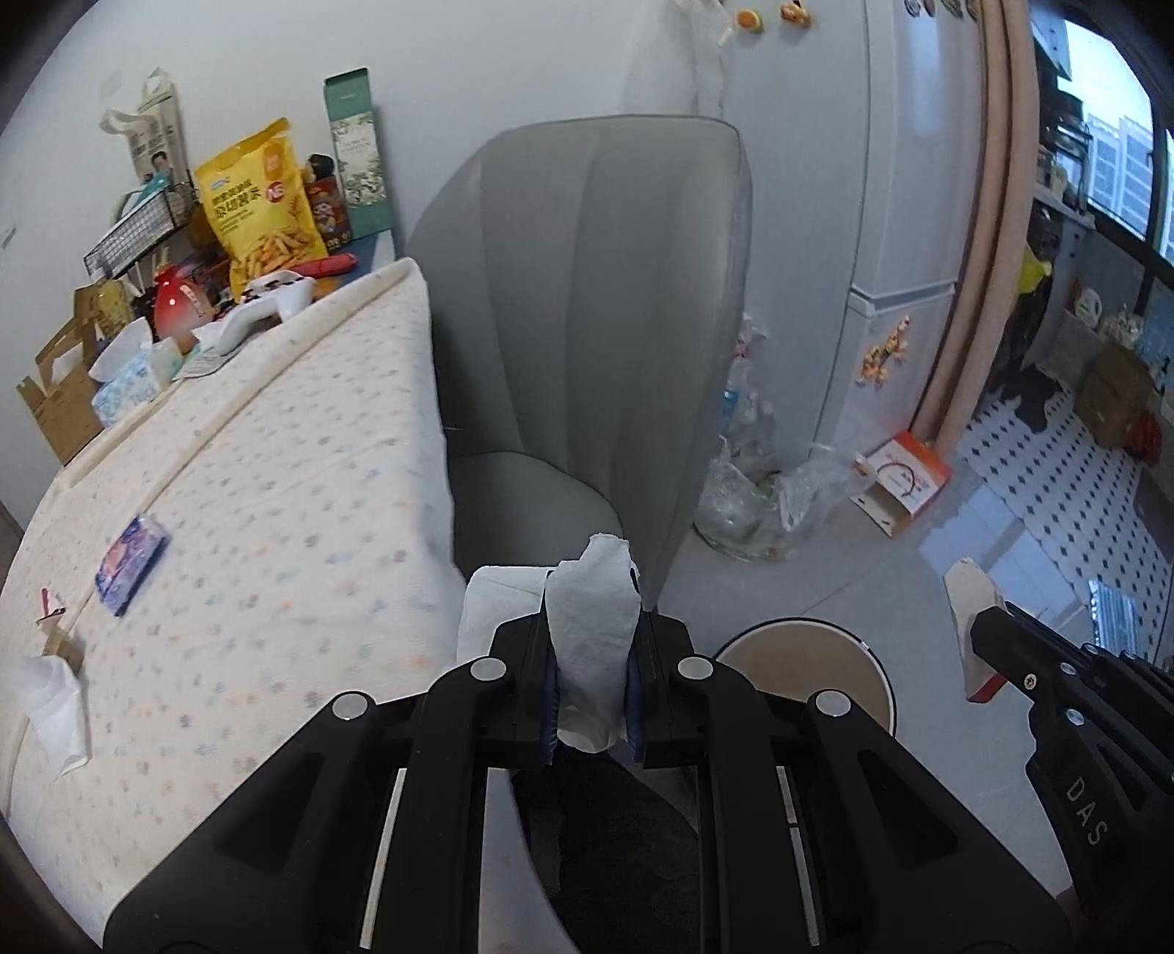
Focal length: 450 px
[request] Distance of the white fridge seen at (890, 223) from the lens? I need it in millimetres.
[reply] 558 mm
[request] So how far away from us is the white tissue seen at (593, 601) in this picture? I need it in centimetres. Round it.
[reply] 9 cm
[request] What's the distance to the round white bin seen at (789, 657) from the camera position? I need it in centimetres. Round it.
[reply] 51 cm
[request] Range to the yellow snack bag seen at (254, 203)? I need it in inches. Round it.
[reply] 19 in
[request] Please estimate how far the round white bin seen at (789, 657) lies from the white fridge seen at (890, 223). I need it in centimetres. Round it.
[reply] 72 cm
